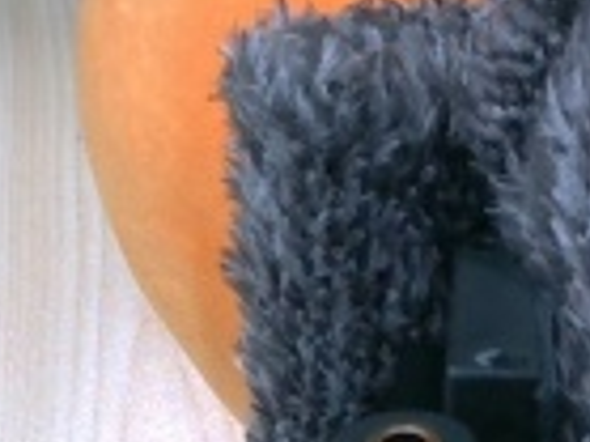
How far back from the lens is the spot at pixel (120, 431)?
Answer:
8.3 inches
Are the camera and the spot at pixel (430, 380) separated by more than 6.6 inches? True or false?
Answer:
false
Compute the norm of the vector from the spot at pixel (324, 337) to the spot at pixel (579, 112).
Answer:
1.3 inches
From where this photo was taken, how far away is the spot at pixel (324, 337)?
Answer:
3.6 inches
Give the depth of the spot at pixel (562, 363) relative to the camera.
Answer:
3.1 inches
